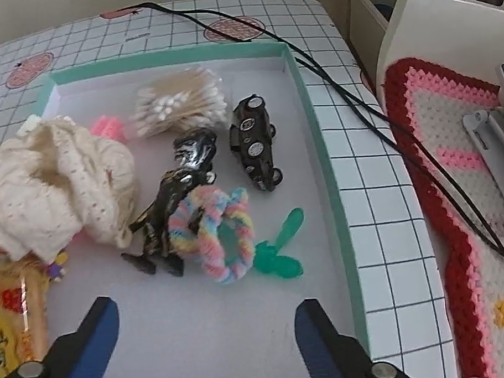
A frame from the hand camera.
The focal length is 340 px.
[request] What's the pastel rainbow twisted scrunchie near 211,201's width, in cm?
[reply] roughly 5 centimetres
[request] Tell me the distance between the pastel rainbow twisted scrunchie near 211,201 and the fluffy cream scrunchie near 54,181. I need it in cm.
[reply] roughly 9 centimetres
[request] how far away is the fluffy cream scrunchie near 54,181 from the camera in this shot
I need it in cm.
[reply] roughly 17 centimetres
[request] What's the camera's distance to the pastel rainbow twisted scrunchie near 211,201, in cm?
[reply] roughly 18 centimetres
